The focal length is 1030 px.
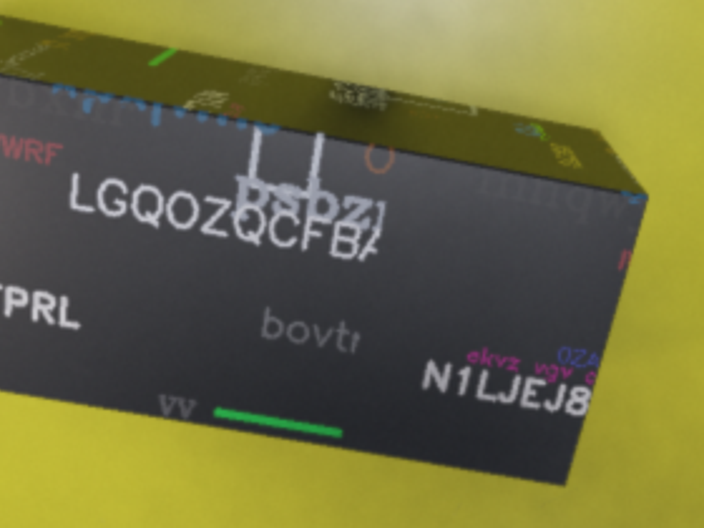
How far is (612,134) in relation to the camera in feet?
1.068

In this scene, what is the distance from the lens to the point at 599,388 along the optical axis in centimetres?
35.6

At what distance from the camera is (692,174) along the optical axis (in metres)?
0.328

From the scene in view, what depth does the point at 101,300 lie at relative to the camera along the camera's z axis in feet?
0.888

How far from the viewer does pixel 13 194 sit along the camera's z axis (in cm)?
26.2

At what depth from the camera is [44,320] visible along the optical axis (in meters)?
0.274

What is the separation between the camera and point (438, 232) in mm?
259

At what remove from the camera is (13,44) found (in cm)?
28.6

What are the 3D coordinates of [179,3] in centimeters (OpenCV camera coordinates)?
(-5.2, -8.0, 31.9)
